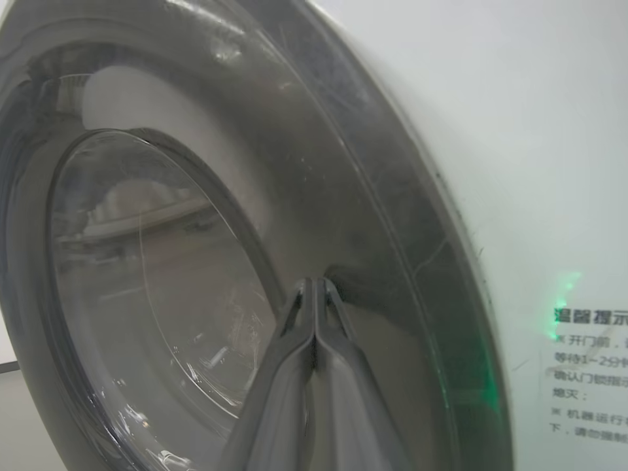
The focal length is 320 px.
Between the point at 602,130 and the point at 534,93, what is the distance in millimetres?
18

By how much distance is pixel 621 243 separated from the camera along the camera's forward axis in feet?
0.25

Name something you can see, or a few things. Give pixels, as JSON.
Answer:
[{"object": "printed notice", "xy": [602, 379]}, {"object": "glass bowl", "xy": [147, 274]}]

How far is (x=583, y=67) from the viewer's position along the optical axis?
0.248ft

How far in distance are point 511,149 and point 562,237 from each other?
26mm

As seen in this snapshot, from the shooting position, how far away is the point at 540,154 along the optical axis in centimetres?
8.4

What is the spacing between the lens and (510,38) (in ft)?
0.27

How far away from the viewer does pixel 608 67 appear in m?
0.07

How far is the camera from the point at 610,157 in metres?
0.08

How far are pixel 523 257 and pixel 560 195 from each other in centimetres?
1.8

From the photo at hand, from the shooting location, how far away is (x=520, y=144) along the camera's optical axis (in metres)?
0.09

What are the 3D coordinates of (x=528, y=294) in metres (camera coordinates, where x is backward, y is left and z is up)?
(-0.083, -0.055, -0.015)

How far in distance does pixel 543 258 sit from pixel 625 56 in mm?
50

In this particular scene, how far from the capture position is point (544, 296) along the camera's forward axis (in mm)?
83

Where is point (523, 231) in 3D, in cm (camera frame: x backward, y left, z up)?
(-8.5, -5.5, 0.1)
